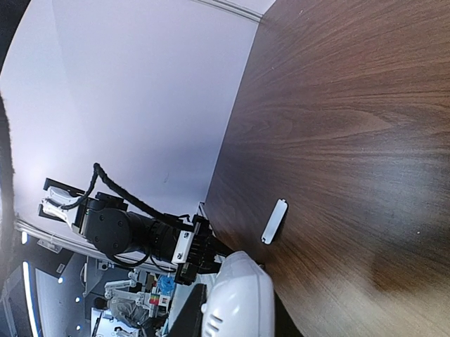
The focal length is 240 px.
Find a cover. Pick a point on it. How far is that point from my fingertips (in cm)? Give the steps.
Where the fingertips would meet: at (232, 294), depth ≈ 9.2 cm
Cover: at (275, 220), depth ≈ 30.7 cm
Ahead = object depth - fingertip depth = 30.7 - 9.2 = 21.5 cm
Right of the fingertips ≈ 6.0 cm
Down from the fingertips ≈ 1.7 cm
Distance = sqrt(ahead^2 + right^2 + down^2) = sqrt(21.5^2 + 6.0^2 + 1.7^2) = 22.4 cm
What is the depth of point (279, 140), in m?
0.370
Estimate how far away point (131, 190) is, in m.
0.779
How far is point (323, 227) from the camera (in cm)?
22.1
